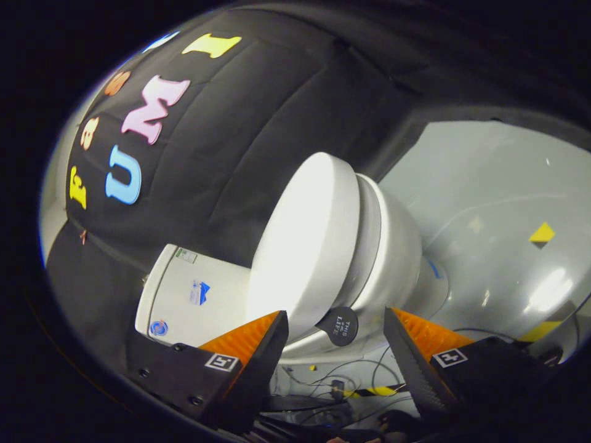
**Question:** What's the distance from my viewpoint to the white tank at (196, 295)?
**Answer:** approx. 45.3 centimetres

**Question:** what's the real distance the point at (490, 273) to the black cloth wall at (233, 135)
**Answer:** approx. 99.0 centimetres

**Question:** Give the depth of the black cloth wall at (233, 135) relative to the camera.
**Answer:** approx. 72.8 centimetres

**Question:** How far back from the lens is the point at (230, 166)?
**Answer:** approx. 80.5 centimetres

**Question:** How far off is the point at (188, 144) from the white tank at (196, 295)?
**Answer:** approx. 68.1 centimetres

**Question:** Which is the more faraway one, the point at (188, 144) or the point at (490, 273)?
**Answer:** the point at (188, 144)

